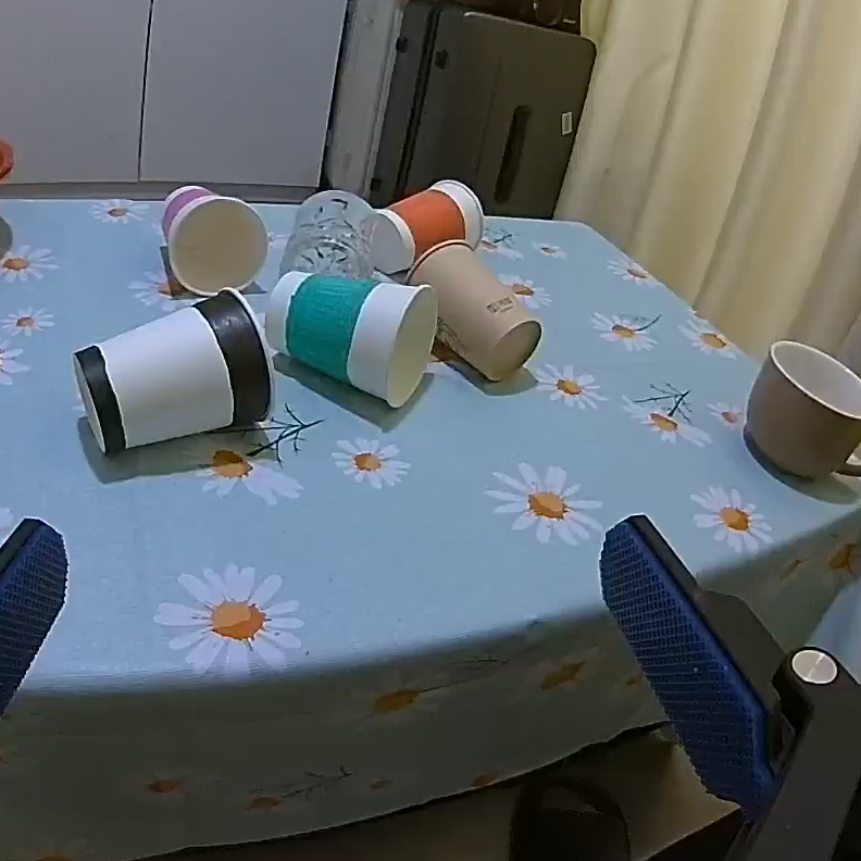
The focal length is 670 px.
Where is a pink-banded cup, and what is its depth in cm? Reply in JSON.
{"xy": [213, 238], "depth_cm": 47.7}
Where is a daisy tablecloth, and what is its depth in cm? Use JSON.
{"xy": [119, 548], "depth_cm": 28.3}
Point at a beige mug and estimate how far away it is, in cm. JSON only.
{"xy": [811, 409], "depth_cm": 36.7}
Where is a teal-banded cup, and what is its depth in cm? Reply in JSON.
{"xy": [352, 336], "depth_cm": 38.6}
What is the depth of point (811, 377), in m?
0.428
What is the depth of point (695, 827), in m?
0.505
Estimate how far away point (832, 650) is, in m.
0.392
